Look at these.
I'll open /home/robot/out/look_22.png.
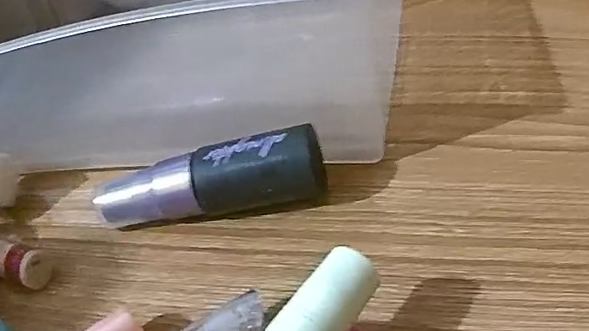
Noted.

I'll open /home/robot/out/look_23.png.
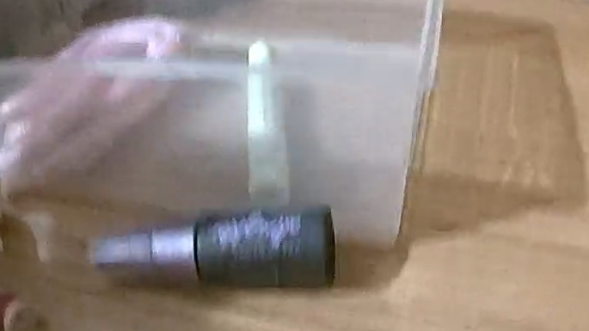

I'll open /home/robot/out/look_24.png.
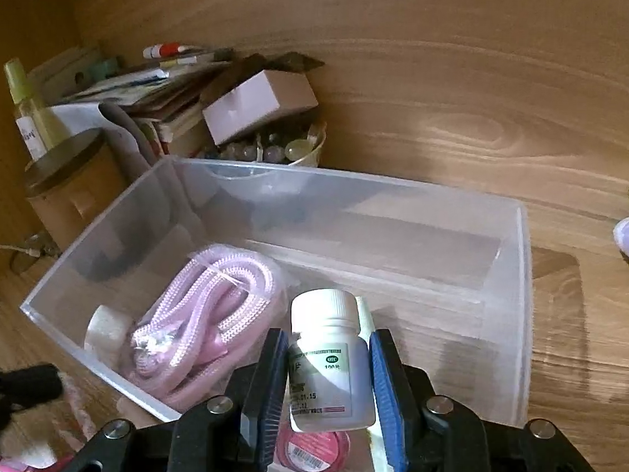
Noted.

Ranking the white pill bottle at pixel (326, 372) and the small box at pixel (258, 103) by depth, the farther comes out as the small box.
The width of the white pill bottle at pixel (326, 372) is 2.5 cm.
